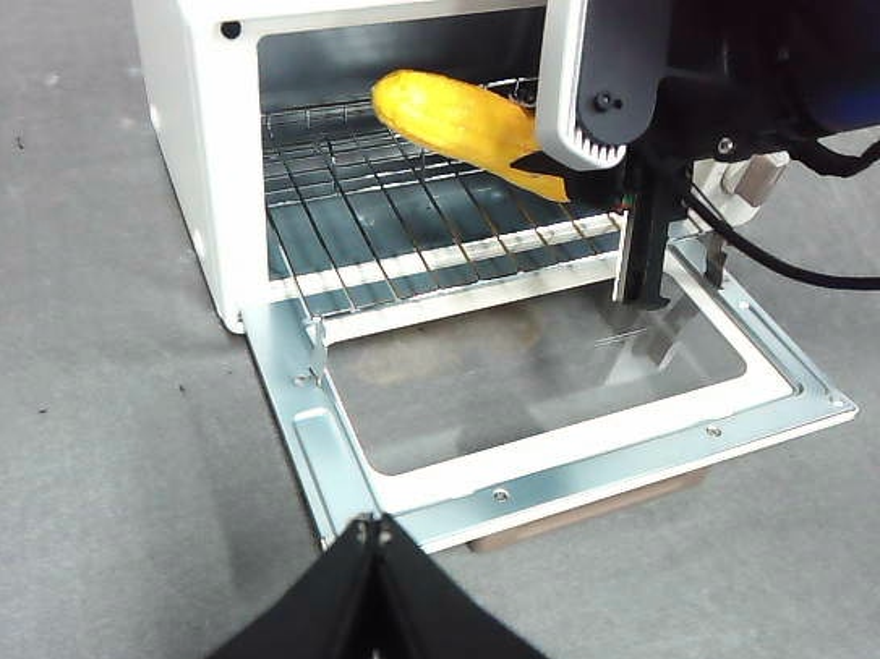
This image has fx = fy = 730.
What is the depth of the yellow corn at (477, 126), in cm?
31.3
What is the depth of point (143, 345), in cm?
43.2
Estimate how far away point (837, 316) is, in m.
0.489
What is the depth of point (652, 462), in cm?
35.2
